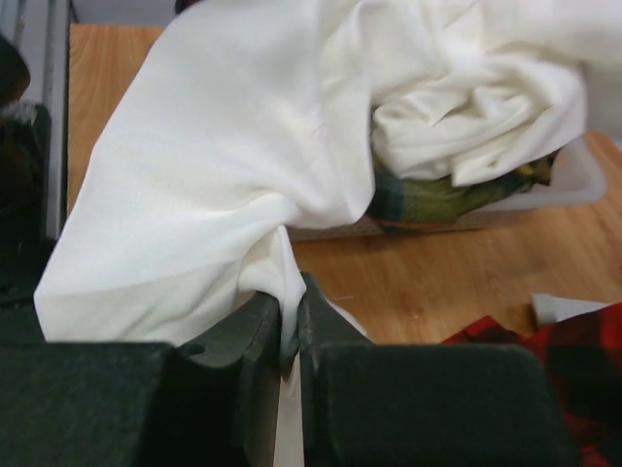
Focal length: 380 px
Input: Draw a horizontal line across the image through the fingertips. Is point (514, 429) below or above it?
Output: below
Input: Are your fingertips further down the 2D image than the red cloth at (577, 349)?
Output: no
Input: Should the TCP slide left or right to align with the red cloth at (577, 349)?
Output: right
